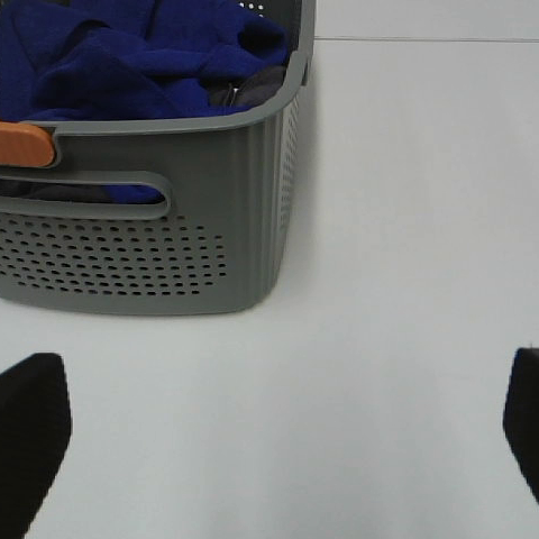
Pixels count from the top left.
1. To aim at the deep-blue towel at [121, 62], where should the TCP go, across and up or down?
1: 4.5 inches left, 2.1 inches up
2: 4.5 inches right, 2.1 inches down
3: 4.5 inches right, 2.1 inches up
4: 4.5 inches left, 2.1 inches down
1
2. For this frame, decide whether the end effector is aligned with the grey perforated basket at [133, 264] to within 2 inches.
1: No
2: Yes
1
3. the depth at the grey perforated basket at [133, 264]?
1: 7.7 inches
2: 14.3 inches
2
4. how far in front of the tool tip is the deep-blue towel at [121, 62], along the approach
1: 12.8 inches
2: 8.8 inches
1
